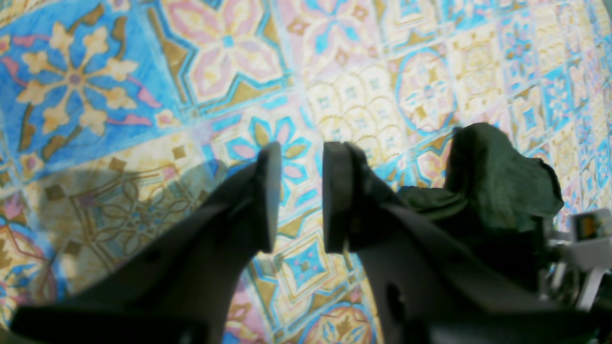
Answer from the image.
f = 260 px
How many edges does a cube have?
12 edges
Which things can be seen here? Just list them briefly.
Gripper fingers, dark fabric, patterned surface
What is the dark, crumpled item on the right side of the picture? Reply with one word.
Cloth
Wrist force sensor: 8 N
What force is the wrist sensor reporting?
8 N
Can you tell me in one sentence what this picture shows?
Two dark gripper fingers reach over a colourful floral-patterned surface, with a dark crumpled piece of fabric lying to the right.
What's the distance from my viewpoint to the surface at (101, 31)? I need it in inches.
5.9 in
Does the point located at (497, 181) fall at a range of less than 20 in from the camera?
yes
what's the real distance the point located at (497, 181) to the surface at (213, 37)
I need it in inches.
12.1 in
